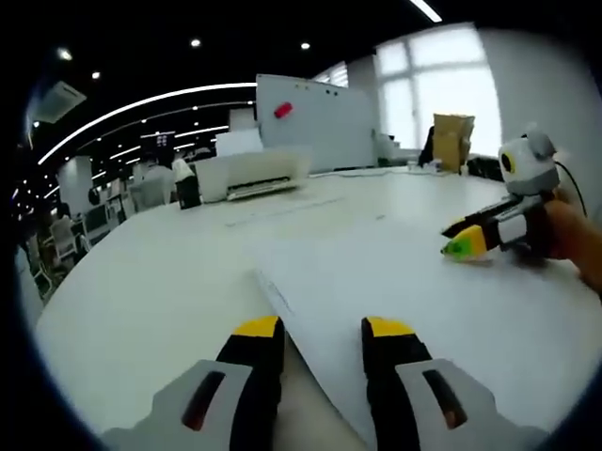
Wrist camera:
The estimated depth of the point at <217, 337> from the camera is twelve centimetres.
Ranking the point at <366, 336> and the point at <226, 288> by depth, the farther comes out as the point at <226, 288>.
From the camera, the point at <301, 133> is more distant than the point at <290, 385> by ninety-six centimetres.
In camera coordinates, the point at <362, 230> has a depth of twenty-eight centimetres.
